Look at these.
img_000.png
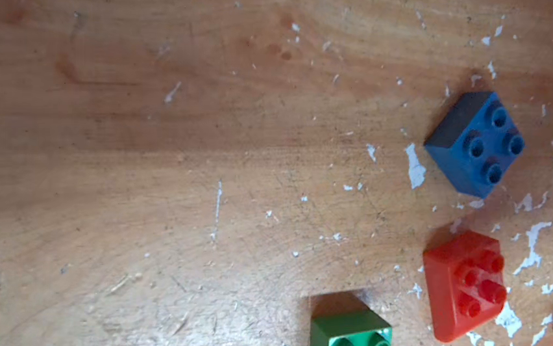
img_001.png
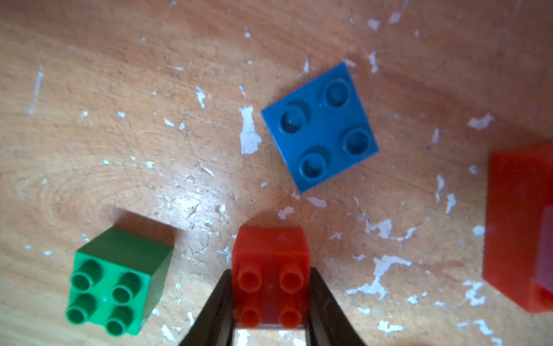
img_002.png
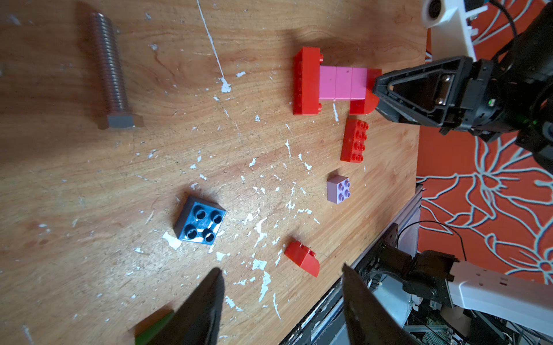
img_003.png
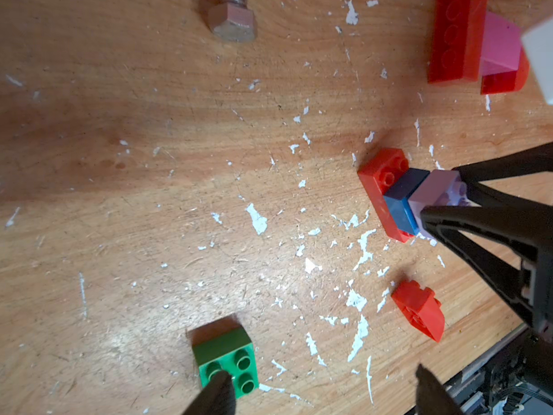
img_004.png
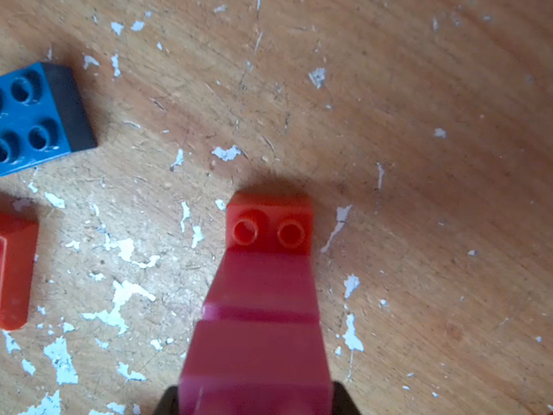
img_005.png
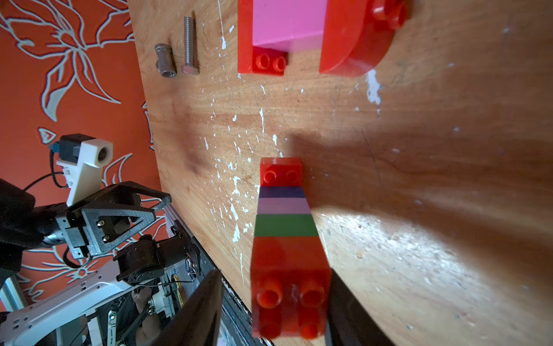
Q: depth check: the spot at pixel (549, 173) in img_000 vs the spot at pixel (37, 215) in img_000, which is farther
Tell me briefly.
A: Farther: the spot at pixel (549, 173) in img_000
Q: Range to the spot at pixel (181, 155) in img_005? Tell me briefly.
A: Somewhere near 42.8 centimetres.
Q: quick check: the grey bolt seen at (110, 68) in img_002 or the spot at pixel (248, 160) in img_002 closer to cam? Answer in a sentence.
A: The grey bolt seen at (110, 68) in img_002 is nearer.
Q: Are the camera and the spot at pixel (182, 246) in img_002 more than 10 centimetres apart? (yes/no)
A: Yes.
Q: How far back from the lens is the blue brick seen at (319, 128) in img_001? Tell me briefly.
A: Approximately 6.7 centimetres.
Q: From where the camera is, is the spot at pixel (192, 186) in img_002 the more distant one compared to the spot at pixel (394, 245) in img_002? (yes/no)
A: No.
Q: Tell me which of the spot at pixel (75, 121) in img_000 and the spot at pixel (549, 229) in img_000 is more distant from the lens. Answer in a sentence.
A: My answer is the spot at pixel (549, 229) in img_000.
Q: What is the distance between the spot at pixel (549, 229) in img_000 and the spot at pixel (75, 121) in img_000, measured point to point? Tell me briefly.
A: Around 24.1 centimetres, point to point.
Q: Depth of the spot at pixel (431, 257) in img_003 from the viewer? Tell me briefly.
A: 27.6 centimetres from the camera.
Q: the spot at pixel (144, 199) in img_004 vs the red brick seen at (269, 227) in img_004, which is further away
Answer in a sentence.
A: It would be the spot at pixel (144, 199) in img_004.
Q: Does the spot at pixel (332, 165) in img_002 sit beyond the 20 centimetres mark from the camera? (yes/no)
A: Yes.
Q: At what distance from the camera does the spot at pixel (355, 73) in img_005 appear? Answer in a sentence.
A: That's 10.6 centimetres.
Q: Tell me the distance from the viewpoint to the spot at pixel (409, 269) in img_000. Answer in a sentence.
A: It's 20.6 centimetres away.
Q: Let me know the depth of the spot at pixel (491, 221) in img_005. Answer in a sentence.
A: The depth is 8.2 centimetres.
